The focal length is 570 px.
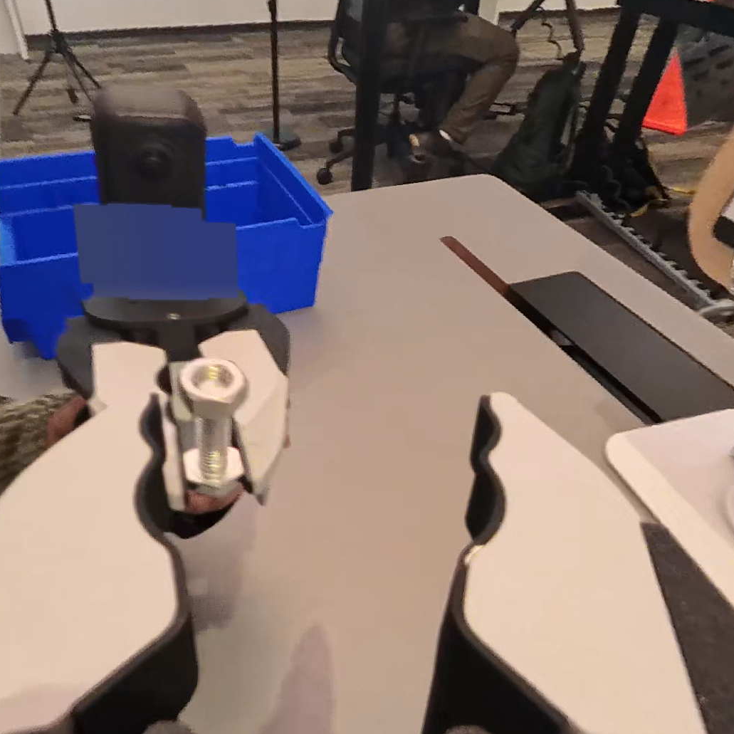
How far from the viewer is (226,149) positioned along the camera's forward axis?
663 millimetres

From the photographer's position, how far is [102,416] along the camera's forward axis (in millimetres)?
108

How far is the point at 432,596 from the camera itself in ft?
1.168

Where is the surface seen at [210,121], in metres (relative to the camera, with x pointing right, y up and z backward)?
(-0.870, 1.307, -3.242)

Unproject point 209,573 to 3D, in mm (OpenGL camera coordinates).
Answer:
(-103, -135, -352)

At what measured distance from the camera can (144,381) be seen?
0.204 metres

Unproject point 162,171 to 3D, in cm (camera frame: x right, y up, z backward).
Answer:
(-8.6, 7.9, -24.4)

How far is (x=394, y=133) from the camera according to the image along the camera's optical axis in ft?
9.088

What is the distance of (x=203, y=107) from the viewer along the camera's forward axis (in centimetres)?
339.3

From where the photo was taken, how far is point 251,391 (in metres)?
0.203

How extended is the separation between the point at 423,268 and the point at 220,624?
0.462m

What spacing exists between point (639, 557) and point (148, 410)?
0.294 ft

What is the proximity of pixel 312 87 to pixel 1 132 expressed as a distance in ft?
5.982

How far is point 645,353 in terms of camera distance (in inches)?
22.95

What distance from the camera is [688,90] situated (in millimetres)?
2598
